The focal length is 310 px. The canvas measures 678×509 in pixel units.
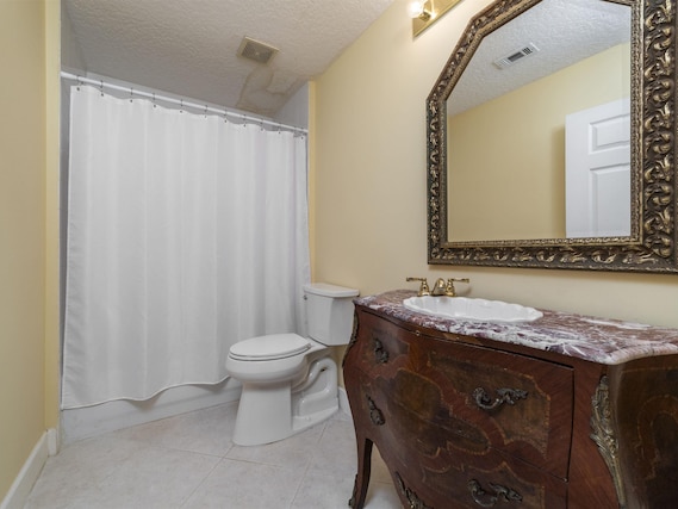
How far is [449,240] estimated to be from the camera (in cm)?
134

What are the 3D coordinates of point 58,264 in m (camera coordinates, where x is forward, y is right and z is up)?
(1.58, -1.40, -0.05)

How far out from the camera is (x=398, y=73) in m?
1.59

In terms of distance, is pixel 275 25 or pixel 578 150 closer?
pixel 578 150

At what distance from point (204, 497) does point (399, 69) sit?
6.97 feet

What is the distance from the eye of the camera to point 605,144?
2.92 feet

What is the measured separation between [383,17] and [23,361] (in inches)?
91.1

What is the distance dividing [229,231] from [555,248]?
1757 millimetres

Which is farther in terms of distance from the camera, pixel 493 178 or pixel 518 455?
pixel 493 178

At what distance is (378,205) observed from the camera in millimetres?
1725

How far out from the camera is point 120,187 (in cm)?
174

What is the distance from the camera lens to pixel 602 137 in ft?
2.94

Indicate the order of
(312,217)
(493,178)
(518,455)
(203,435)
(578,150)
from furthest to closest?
(312,217), (203,435), (493,178), (578,150), (518,455)

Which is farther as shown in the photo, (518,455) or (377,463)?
(377,463)

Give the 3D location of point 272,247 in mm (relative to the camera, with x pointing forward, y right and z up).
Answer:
(2172, -462, 51)

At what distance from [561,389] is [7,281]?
5.59ft

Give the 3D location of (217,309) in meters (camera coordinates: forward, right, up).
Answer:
(1.99, -0.77, -0.35)

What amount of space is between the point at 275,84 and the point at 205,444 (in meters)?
2.39

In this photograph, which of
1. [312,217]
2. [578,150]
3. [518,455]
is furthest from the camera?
[312,217]

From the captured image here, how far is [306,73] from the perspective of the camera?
7.28 ft

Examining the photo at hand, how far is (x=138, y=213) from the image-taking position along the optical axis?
1.78 meters

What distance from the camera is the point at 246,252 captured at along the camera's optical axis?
2.09m

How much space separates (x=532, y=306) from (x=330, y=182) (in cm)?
147
